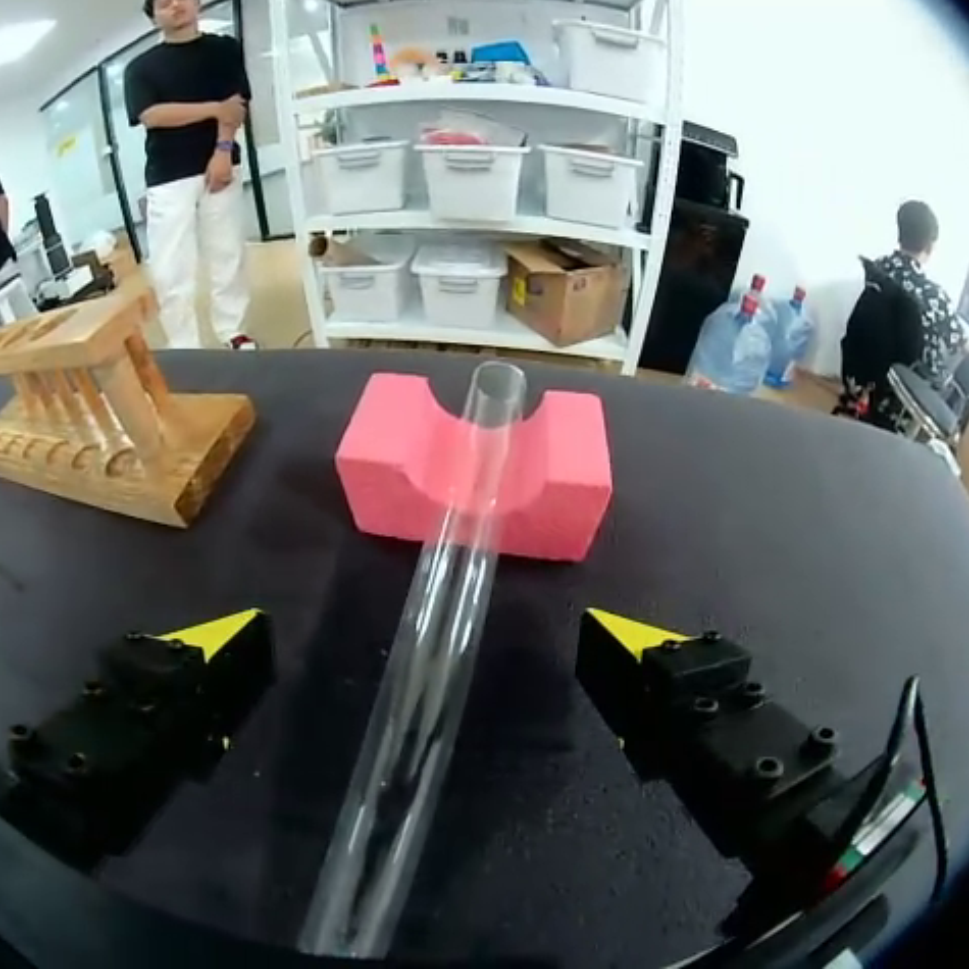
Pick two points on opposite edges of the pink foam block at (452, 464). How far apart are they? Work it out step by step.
Actual size ≈ 7.8 cm
Edges: (337, 452), (611, 481)
Size in pixels = √((611 − 337)² + (481 − 452)²) = 276 px
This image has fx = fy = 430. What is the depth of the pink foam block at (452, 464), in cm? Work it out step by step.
Depth = focal length × actual size / size in pixels = 430 × 7.8 / 276 = 12.2 cm
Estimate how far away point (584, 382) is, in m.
0.211
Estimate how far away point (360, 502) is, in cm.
13.7
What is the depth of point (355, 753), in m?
0.096
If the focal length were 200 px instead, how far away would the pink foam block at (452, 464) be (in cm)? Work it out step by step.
Depth = focal length × actual size / size in pixels = 200 × 7.8 / 276 = 5.7 cm
